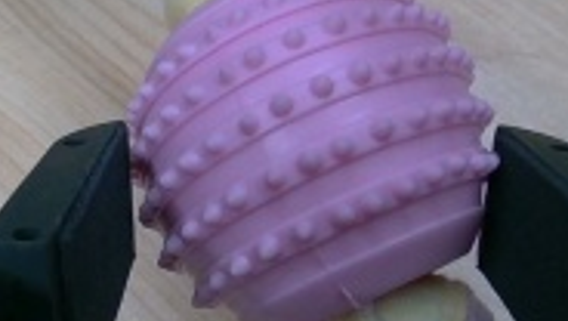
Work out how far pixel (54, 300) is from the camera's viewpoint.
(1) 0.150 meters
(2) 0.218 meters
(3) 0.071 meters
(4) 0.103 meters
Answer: (3) 0.071 meters
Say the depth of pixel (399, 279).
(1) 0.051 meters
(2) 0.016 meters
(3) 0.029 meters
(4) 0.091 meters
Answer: (4) 0.091 meters
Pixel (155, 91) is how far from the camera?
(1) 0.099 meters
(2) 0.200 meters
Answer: (1) 0.099 meters
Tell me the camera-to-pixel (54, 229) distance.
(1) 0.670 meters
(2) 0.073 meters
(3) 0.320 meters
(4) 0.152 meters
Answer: (2) 0.073 meters
